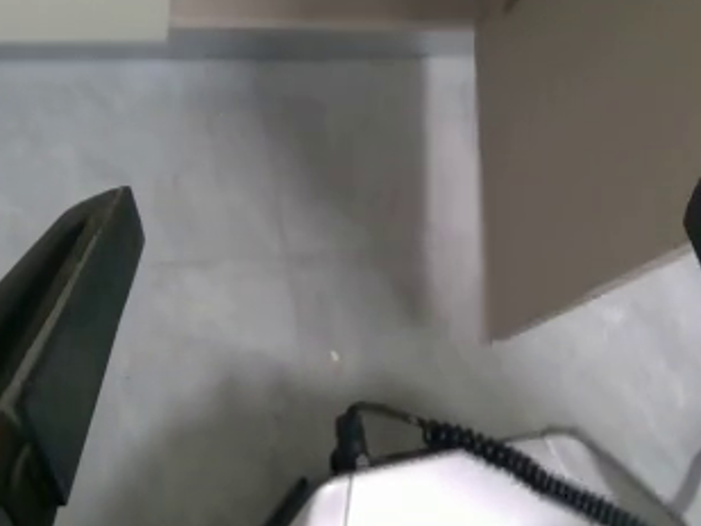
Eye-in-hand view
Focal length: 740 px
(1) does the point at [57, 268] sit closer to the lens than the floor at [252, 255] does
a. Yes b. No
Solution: a.
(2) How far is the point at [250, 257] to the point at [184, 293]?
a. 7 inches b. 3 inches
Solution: b.
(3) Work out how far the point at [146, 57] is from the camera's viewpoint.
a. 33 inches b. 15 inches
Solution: a.
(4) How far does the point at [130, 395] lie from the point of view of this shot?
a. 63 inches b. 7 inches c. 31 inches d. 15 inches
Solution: c.
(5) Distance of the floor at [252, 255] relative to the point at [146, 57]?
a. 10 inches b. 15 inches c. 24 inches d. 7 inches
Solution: a.
